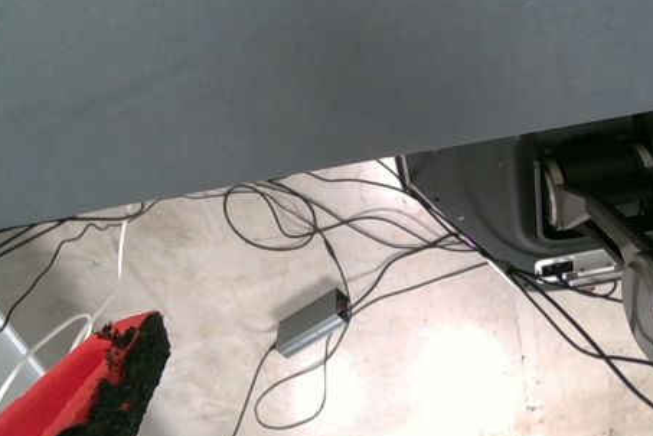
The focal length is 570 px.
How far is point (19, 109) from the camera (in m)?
0.261
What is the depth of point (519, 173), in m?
1.021
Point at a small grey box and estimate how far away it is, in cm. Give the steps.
Pixel: (323, 315)
Edges: (276, 343), (346, 303)
Apparent size = √((346 − 276)² + (343 − 303)²) = 81 px
True size ≈ 23.9 cm
Distance from the camera = focal length × true size ÷ apparent size = 570 × 23.9 ÷ 81 = 168.2 cm
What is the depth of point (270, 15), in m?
0.245
